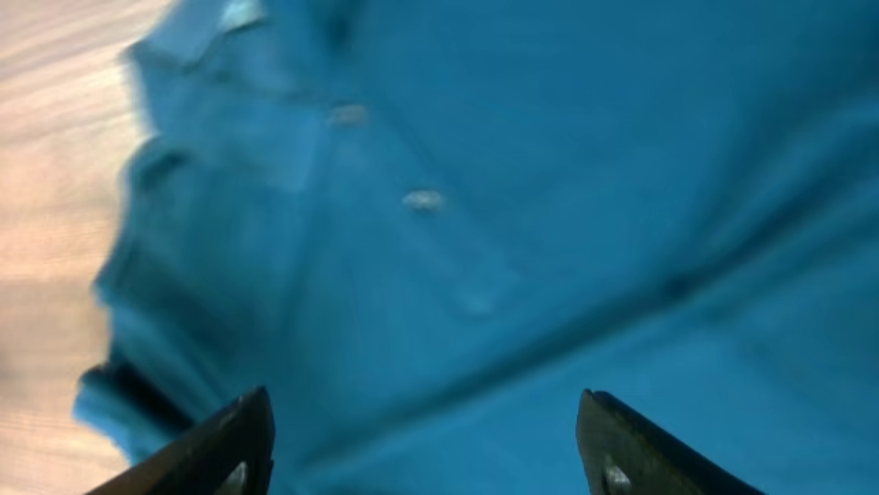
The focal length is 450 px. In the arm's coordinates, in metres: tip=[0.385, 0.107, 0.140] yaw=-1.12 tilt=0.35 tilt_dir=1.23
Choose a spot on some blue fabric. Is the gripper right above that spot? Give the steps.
Blue fabric: at (636, 135)
Where the gripper would land: (506, 262)
Gap right in the image: about 0.058 m
Gap up in the image: about 0.065 m
Image right, in the arm's axes = (cos(yaw), sin(yaw)) = (cos(-1.12), sin(-1.12)) = (0.436, -0.900)
Image up, in the arm's axes = (-sin(yaw), cos(yaw)) = (0.900, 0.436)
Move = gap right * image right + gap up * image up = 0.058 * (0.436, -0.900) + 0.065 * (0.900, 0.436) = (0.084, -0.024) m
Target = tip + move = (0.385, 0.107) + (0.084, -0.024) = (0.469, 0.083) m
Length of the move = sqrt(0.084^2 + (-0.024)^2) = 0.087 m
Lined up (within 0.02 m)? 0.087 >= 0.02, so no
